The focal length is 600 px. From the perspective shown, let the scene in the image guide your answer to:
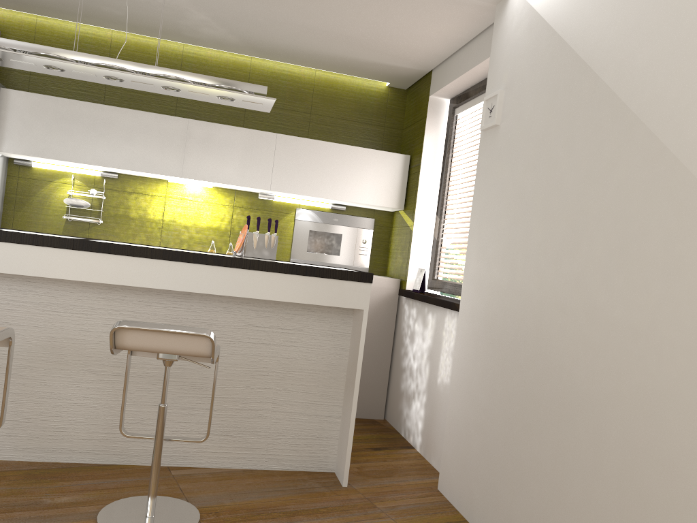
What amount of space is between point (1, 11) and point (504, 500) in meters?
4.61

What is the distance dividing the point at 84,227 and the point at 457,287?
9.16 feet

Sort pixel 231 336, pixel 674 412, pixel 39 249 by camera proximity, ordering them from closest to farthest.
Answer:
1. pixel 674 412
2. pixel 39 249
3. pixel 231 336

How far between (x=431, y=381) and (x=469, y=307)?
85 centimetres

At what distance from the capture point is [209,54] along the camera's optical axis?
185 inches

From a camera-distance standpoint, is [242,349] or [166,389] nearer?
[166,389]

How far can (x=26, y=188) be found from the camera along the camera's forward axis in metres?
4.44

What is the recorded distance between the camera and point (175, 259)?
9.66ft

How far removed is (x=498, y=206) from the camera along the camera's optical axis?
300 centimetres

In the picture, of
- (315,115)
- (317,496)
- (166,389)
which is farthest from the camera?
(315,115)

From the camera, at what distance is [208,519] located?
262 centimetres

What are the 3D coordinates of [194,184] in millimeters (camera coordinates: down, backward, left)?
(-597, -4703, 1201)

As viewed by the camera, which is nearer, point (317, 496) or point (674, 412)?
point (674, 412)

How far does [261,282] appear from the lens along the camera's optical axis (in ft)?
9.99

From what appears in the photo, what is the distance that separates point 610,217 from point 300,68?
333 cm

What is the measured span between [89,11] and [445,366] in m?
3.38

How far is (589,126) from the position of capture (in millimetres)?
2335

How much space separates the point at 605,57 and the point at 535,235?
2.49 ft

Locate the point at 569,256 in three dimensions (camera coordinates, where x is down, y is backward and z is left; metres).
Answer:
(-0.02, -2.37, -0.87)

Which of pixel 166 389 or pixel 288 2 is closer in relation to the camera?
pixel 166 389

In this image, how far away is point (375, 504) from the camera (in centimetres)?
300

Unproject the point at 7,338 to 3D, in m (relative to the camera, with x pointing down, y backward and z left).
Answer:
(0.33, -2.57, 1.45)

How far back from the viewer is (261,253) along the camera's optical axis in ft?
15.4
